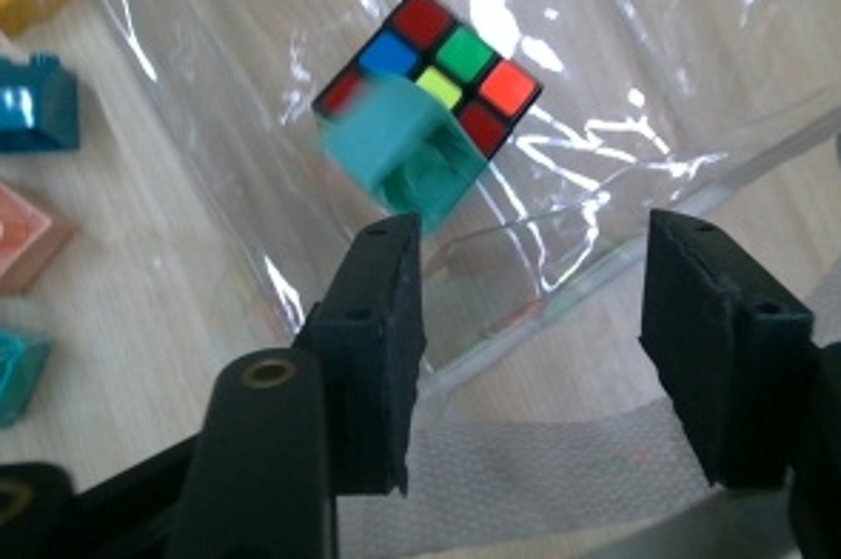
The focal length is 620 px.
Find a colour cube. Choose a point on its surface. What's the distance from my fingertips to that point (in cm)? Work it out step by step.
Where the fingertips would meet: pixel (533, 253), depth ≈ 11.2 cm
Colour cube: pixel (423, 49), depth ≈ 20.3 cm
Forward = object depth - fingertip depth = 20.3 - 11.2 = 9.1 cm
Right of the fingertips ≈ -2.9 cm
Down from the fingertips ≈ -6.1 cm
Distance = √(forward² + right² + down²) = √(9.1² + (-2.9)² + (-6.1)²) = 11.3 cm
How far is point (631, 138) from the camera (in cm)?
27.9
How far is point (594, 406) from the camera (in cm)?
25.8
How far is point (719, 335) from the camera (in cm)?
7.4
